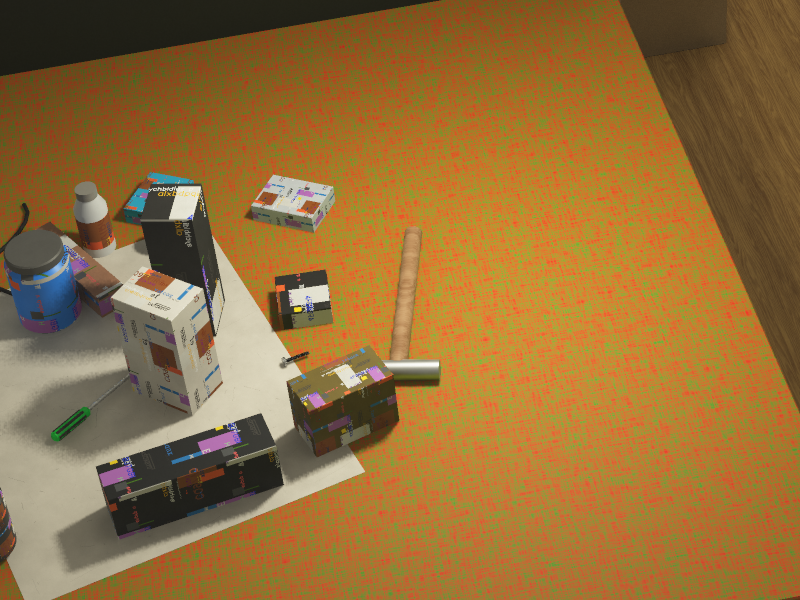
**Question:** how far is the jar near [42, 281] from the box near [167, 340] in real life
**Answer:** ~25 cm

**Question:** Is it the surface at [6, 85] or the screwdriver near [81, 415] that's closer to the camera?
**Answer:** the screwdriver near [81, 415]

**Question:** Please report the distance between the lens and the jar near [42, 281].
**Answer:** ~278 cm

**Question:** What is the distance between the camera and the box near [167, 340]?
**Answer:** ~262 cm

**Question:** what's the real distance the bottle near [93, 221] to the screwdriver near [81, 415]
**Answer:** ~33 cm

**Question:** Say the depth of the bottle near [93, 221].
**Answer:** ~291 cm

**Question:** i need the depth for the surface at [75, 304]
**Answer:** ~284 cm

